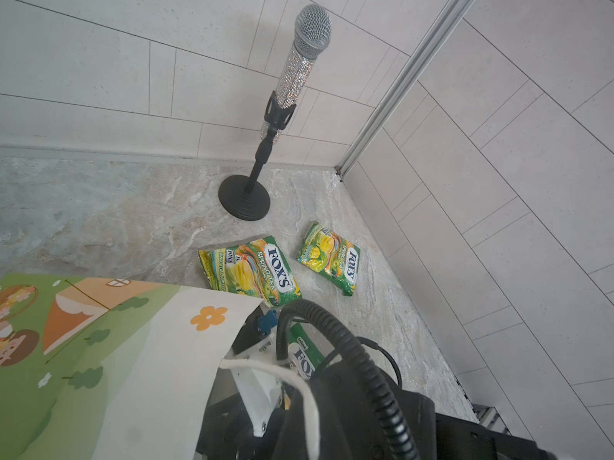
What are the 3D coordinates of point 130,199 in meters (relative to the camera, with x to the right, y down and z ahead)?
(-0.300, -0.048, 0.443)

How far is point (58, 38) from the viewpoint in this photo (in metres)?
0.36

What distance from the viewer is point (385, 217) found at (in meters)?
0.76

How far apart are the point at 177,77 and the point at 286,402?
496mm

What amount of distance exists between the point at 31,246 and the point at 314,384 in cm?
45.0

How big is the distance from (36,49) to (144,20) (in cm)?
14.1

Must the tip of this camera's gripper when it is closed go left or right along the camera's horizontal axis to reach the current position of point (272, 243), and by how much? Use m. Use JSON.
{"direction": "left", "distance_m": 0.070}

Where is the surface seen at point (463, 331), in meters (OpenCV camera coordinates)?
(0.389, 0.236, 0.622)

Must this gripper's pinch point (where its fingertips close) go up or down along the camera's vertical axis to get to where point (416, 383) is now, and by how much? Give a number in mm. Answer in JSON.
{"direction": "down", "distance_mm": 240}

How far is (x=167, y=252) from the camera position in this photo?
0.42 metres

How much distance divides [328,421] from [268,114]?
0.46 metres

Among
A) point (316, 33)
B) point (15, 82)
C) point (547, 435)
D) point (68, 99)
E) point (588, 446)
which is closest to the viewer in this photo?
point (316, 33)

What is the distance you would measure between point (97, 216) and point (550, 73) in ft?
2.66

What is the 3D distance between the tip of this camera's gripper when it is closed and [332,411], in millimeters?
21

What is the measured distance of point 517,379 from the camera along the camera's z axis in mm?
545

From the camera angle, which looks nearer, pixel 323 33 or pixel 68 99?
pixel 323 33

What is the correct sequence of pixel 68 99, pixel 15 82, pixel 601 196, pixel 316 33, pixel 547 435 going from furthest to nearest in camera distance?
pixel 547 435 > pixel 601 196 > pixel 68 99 > pixel 15 82 > pixel 316 33

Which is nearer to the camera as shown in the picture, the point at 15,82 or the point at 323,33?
the point at 323,33

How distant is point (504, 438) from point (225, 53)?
578mm

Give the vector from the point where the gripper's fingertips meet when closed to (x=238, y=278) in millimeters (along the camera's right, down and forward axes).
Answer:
(-118, 24, 340)

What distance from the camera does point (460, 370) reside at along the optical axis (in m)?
0.64

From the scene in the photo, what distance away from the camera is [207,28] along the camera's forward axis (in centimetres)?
41.8

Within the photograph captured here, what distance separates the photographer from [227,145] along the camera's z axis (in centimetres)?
60.1

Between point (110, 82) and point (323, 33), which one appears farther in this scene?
point (110, 82)

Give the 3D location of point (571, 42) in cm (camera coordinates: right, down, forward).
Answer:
(45.8, -30.3, 45.1)

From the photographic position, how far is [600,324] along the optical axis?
0.45 metres

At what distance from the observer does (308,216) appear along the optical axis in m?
0.63
